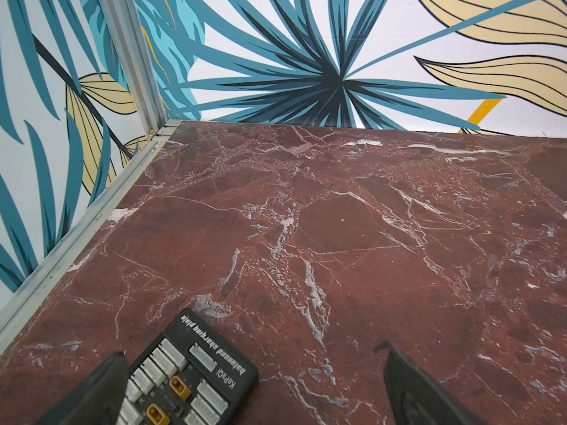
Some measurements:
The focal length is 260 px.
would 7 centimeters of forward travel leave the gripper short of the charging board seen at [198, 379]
No.
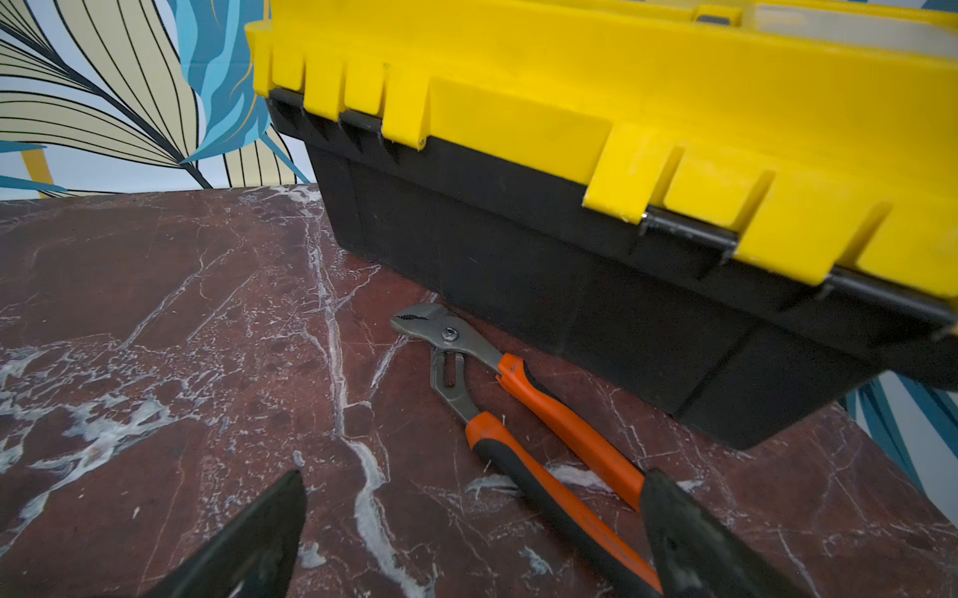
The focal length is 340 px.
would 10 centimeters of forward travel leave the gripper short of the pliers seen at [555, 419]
No.
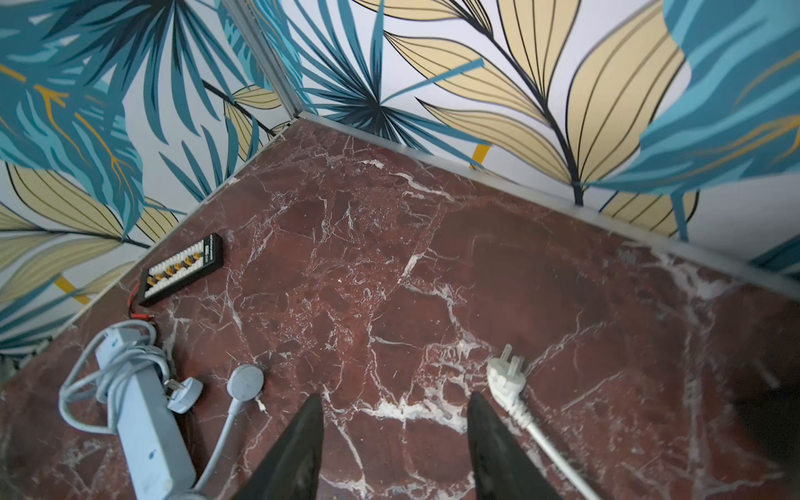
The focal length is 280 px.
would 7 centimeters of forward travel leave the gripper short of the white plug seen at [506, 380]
Yes.
